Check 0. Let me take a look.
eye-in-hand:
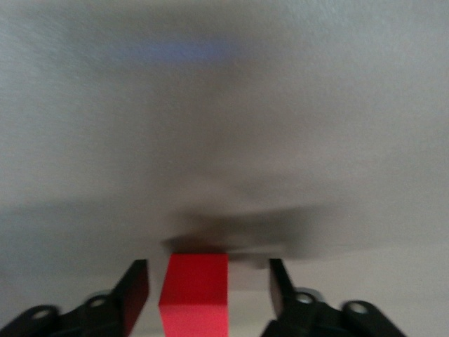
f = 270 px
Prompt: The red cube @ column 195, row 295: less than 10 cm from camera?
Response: Nope

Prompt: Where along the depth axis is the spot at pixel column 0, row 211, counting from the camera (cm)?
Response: The range from the camera to the spot at pixel column 0, row 211 is 14.6 cm.

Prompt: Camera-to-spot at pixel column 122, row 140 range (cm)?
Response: In camera coordinates, the spot at pixel column 122, row 140 has a depth of 12.4 cm.

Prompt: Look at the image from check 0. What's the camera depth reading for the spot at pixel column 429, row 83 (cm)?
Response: The range from the camera to the spot at pixel column 429, row 83 is 10.8 cm.

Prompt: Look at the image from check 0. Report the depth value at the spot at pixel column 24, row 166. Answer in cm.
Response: The spot at pixel column 24, row 166 sits 13.2 cm from the camera.

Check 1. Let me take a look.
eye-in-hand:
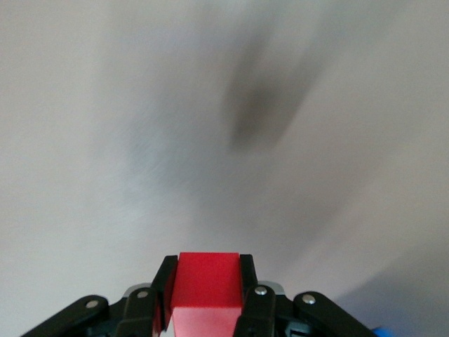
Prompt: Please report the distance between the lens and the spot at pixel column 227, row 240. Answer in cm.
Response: The camera is separated from the spot at pixel column 227, row 240 by 29.9 cm.

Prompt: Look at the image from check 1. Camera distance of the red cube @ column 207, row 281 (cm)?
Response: The red cube @ column 207, row 281 lies at roughly 13.6 cm from the camera.

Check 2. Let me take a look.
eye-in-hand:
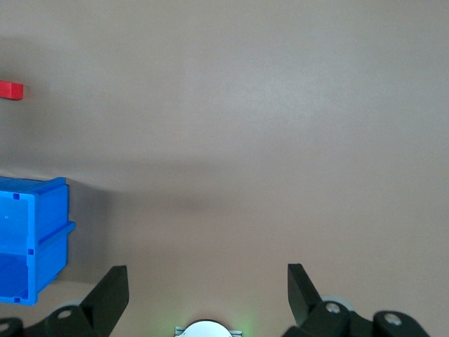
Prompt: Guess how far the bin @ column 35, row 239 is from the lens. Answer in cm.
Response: The estimated depth of the bin @ column 35, row 239 from the camera is 54.5 cm.

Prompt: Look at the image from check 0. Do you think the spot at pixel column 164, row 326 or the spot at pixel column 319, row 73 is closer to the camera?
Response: Between the spot at pixel column 164, row 326 and the spot at pixel column 319, row 73, the lens is nearest to the spot at pixel column 319, row 73.

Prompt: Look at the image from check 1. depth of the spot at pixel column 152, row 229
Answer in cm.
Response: From where the picture was taken, the spot at pixel column 152, row 229 is about 28.9 cm away.

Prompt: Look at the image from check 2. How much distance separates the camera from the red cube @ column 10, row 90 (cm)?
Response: The red cube @ column 10, row 90 has a depth from the camera of 60.9 cm.

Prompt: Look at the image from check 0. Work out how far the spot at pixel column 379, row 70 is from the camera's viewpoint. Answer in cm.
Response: From the look of it, the spot at pixel column 379, row 70 is 10.7 cm from the camera.

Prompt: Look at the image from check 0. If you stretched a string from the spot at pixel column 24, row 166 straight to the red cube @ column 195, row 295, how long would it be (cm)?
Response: Going straight from the spot at pixel column 24, row 166 to the red cube @ column 195, row 295 covers 10.6 cm.

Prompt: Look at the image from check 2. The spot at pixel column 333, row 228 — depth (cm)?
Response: The range from the camera to the spot at pixel column 333, row 228 is 68.0 cm.

